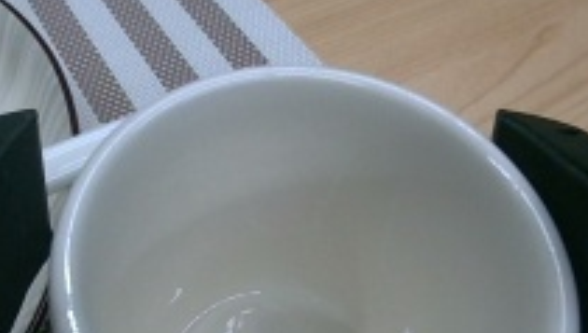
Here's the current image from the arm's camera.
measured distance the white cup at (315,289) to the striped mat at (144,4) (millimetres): 133
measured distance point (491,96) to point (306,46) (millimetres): 60
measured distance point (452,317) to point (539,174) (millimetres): 25
